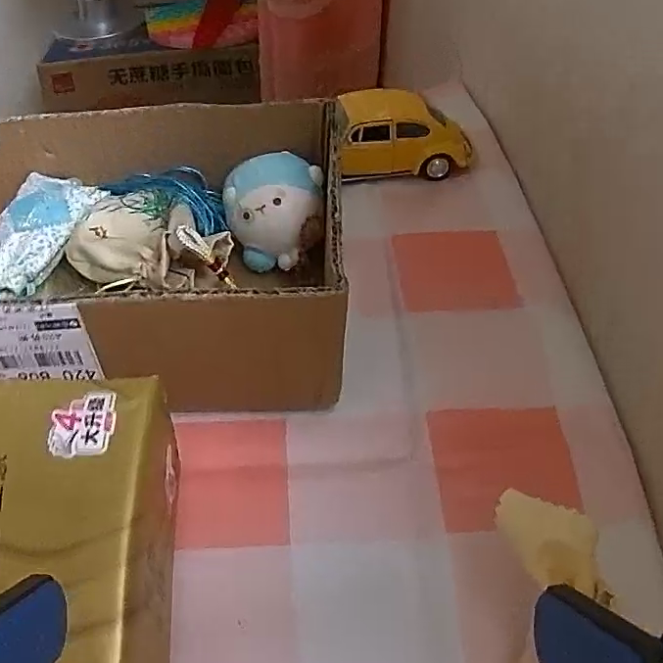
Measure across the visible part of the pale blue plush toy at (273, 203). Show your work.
Actual size ≈ 5.3 cm
Endpoints: (270, 153), (279, 268)
Size in pixels = √((279 - 270)² + (268 - 153)²) = 115 px
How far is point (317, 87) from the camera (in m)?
0.799
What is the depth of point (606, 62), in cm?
26.9
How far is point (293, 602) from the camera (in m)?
0.241
